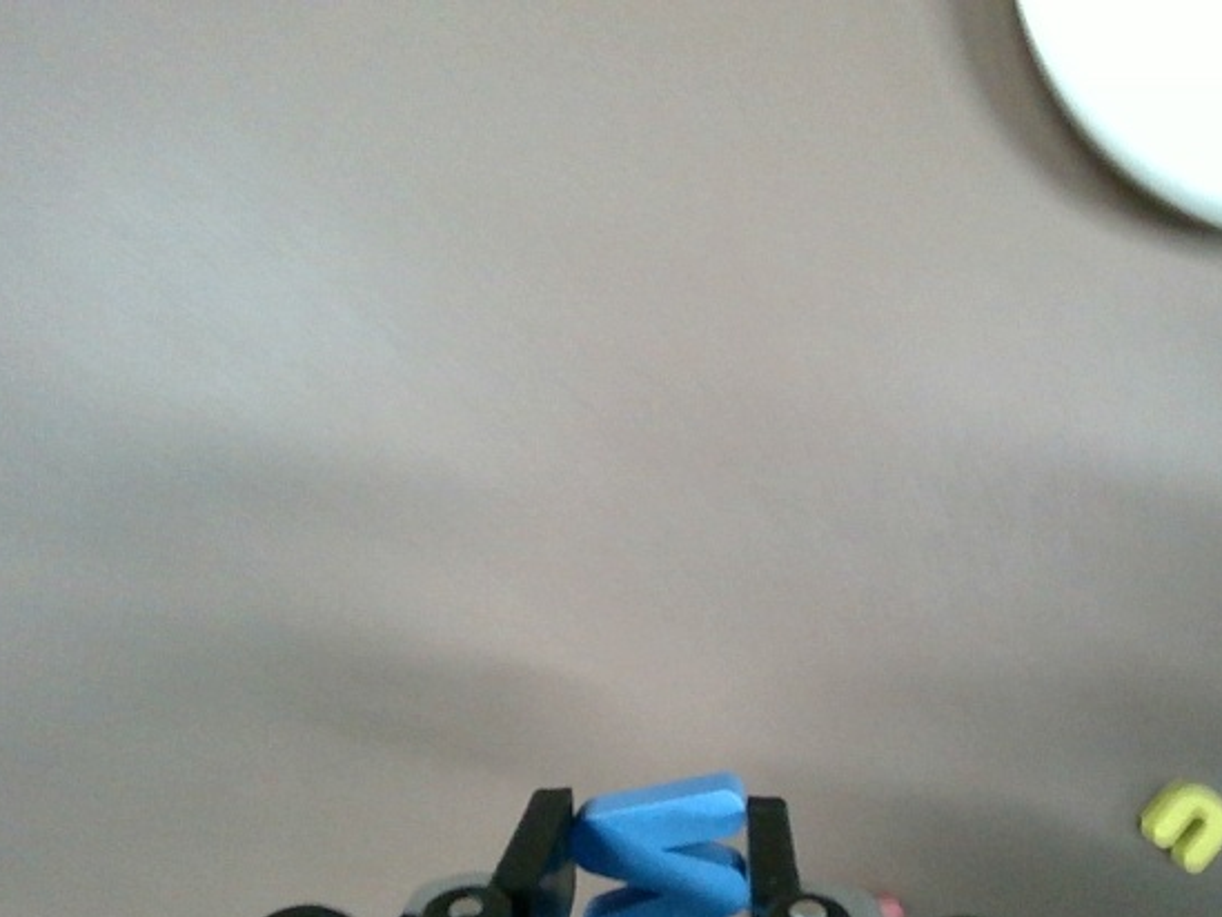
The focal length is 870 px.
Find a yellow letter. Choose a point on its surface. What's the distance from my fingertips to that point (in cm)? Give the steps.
Where the fingertips would meet: pixel (658, 869), depth ~ 16.4 cm
Yellow letter: pixel (1189, 824), depth ~ 30.0 cm
Forward = object depth - fingertip depth = 30.0 - 16.4 = 13.6 cm
Right of the fingertips ~ 17.7 cm
Down from the fingertips ~ 3.6 cm
Straight-line distance = sqrt(forward**2 + right**2 + down**2) = sqrt(13.6**2 + 17.7**2 + 3.6**2) = 22.6 cm
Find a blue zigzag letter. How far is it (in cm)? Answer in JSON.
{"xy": [662, 820], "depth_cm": 14.4}
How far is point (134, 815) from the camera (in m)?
0.285
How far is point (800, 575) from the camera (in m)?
0.291
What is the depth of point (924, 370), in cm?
28.9
